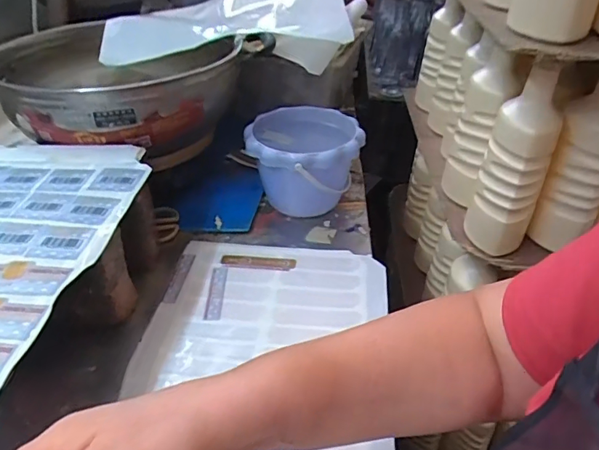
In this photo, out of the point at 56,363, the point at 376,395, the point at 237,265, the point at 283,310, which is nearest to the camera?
the point at 376,395

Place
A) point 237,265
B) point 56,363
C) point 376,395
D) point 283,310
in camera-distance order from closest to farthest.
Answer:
point 376,395 → point 56,363 → point 283,310 → point 237,265

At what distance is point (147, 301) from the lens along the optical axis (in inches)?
21.60

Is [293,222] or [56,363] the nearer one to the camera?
[56,363]

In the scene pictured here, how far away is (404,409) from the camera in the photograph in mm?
310

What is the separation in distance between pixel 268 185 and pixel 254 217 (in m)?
0.061

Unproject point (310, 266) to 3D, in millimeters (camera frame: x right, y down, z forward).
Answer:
(14, 52, 595)

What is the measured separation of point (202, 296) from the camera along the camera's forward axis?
54.9 centimetres

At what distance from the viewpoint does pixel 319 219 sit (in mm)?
677

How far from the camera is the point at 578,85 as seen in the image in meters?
0.585

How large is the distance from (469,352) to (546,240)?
353 mm

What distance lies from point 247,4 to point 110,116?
73.4cm

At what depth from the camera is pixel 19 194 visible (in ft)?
1.592

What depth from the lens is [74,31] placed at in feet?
2.720

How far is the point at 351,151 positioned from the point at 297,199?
0.323 feet

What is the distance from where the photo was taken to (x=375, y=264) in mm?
607

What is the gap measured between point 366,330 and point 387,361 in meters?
0.026

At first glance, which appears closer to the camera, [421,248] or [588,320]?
[588,320]

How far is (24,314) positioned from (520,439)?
0.343 meters

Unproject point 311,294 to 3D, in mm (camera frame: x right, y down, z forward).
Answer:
(14, 81, 554)

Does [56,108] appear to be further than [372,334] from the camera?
Yes

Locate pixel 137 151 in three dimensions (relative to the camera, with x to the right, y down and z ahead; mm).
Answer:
(-187, -85, 549)

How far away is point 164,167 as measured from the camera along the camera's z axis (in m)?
0.644
